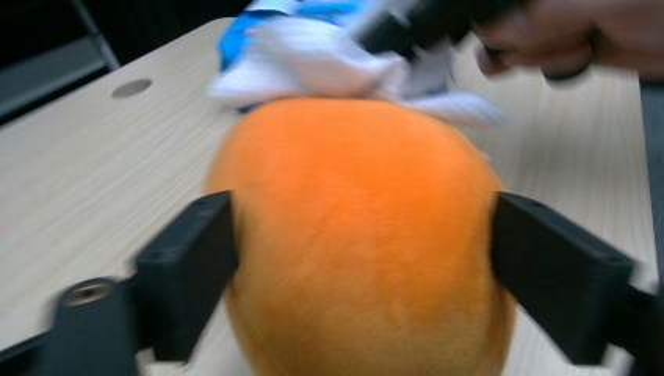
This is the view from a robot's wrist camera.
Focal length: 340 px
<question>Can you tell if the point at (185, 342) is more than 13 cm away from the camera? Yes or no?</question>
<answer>no</answer>
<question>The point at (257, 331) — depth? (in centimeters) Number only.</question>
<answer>8.4</answer>
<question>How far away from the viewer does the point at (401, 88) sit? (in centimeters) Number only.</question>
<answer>13.6</answer>
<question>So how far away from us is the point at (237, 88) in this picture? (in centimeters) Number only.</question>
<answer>13.3</answer>
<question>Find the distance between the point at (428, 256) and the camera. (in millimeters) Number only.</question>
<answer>82</answer>
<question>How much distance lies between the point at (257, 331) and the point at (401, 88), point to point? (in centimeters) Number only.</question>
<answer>10.3</answer>
